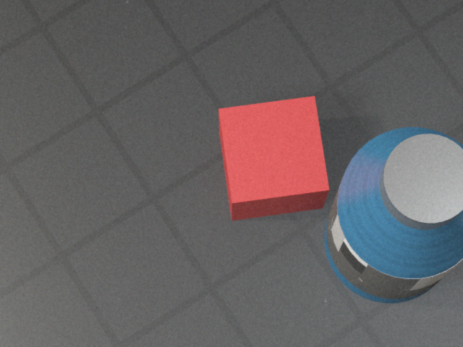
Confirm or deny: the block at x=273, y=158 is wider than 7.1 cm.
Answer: no
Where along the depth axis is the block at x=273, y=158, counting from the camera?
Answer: 55.3 cm
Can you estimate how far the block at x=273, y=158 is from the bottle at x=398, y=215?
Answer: 9.2 cm
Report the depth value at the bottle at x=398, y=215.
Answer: 47.1 cm
